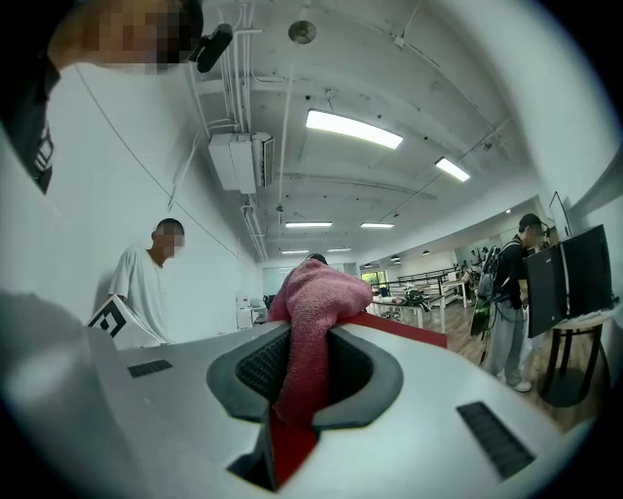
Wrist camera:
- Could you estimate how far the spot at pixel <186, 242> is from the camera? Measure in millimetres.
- Estimated at 1364mm.
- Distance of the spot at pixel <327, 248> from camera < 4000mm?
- No.
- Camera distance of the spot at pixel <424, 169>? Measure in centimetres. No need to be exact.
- Estimated at 249cm.
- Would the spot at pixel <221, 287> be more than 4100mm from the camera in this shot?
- No.
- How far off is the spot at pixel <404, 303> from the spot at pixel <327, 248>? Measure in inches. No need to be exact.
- It comes to 157in.
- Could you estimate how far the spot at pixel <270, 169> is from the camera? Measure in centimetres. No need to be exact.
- Depth: 198cm.
